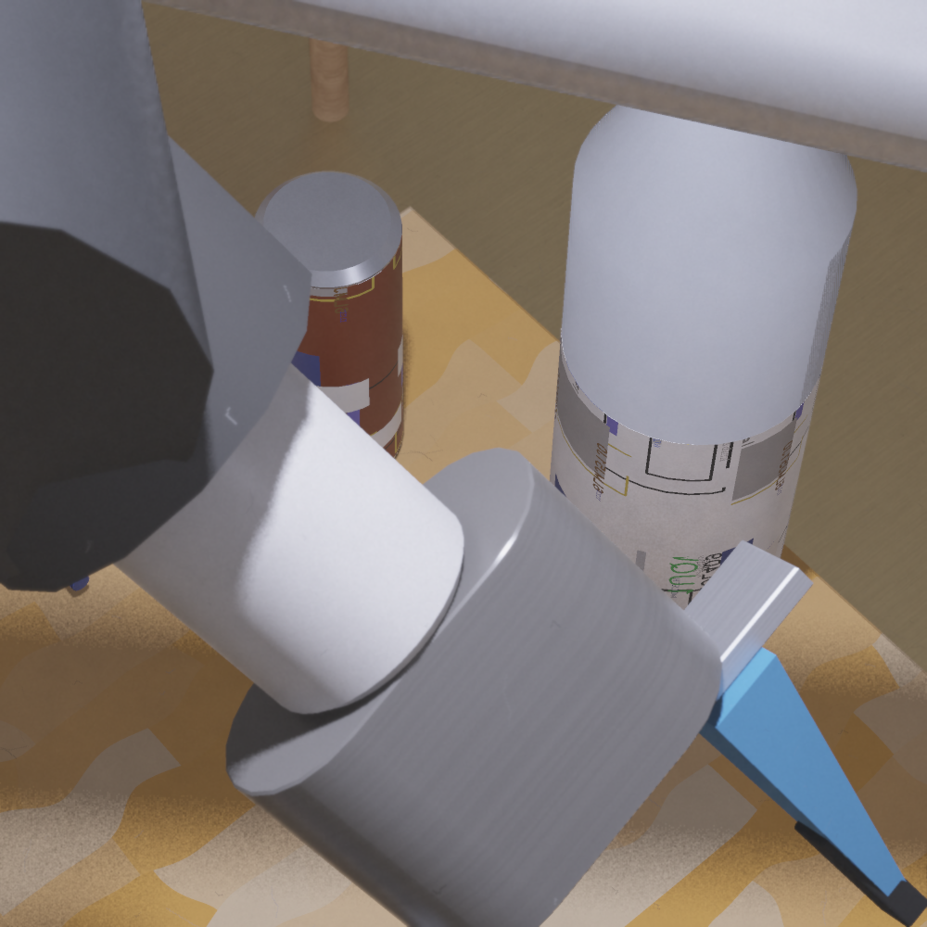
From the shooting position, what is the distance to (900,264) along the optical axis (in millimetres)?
1934

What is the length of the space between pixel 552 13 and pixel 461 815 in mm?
160

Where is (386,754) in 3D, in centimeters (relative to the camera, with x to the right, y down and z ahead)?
(-1.4, 5.3, 48.8)

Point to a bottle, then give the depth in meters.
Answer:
[694,336], 0.815 meters

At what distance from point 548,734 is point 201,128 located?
5.053 feet

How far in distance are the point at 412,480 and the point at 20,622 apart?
0.534 metres

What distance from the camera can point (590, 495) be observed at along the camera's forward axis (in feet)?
2.996

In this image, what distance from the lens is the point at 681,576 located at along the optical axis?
3.051ft

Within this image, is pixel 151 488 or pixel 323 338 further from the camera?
pixel 323 338

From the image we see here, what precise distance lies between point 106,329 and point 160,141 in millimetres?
46

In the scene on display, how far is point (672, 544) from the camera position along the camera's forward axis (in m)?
0.913

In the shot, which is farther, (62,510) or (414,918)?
(414,918)

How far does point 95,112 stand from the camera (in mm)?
410

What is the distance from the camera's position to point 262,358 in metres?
0.446

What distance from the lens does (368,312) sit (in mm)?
947

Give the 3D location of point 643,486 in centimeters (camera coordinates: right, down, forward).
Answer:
(6.0, 0.8, 88.8)

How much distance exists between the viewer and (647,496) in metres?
0.892

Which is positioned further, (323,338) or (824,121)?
(323,338)
